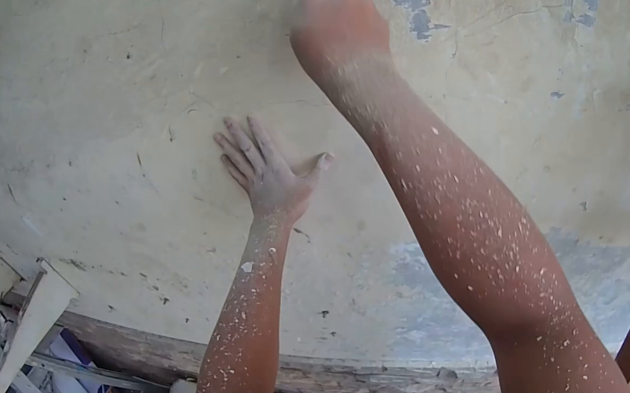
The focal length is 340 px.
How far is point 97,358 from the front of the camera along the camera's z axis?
2.193 metres

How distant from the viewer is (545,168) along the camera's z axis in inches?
15.18

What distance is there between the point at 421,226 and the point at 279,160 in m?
0.254

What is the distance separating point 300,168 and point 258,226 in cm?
10.4

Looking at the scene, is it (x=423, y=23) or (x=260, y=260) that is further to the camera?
(x=260, y=260)

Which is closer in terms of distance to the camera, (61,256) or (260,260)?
(260,260)

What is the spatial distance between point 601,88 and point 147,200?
28.66 inches

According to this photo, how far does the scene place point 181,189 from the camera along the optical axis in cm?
53.7

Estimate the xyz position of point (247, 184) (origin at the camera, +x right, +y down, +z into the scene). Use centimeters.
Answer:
(-9.3, -1.7, 45.7)

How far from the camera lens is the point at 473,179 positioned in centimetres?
20.0

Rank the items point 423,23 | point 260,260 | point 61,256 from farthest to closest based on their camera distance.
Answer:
point 61,256 > point 260,260 > point 423,23

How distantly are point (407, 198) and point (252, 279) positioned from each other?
0.214 m

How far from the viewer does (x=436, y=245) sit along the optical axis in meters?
0.209

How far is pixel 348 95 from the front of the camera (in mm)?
226

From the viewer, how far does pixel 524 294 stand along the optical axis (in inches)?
6.96

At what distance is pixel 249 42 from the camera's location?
0.349 meters

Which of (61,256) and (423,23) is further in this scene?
(61,256)

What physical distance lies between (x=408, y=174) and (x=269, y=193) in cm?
24.8

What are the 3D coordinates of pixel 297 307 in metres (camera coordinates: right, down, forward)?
(-0.044, 0.268, 0.785)

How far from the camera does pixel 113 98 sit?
417mm

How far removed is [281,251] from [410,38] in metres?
0.282

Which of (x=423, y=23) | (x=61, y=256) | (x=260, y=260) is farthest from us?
(x=61, y=256)

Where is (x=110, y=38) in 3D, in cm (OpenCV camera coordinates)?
(-27.1, -21.6, 35.1)
